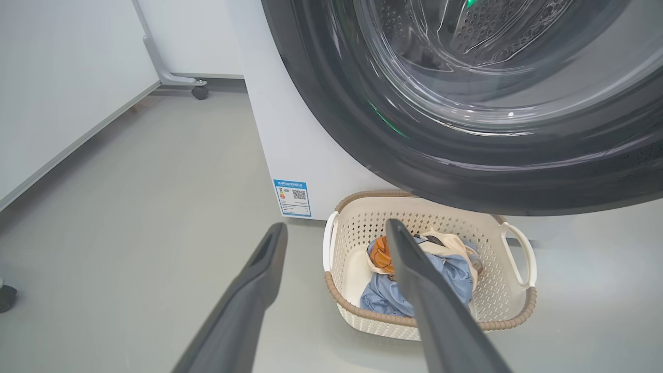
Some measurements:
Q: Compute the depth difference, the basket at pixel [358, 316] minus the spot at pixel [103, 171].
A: -15.9 in
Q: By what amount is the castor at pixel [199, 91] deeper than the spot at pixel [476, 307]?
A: 23.7 in
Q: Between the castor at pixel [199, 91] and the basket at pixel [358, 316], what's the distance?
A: 42.3 in
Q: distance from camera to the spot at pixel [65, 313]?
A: 18.0 in
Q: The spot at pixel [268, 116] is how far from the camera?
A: 15.8 in
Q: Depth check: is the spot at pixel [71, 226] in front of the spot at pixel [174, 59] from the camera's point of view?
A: Yes
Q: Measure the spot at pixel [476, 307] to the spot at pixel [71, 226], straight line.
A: 35.7 in
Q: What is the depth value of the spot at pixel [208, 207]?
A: 25.0 in
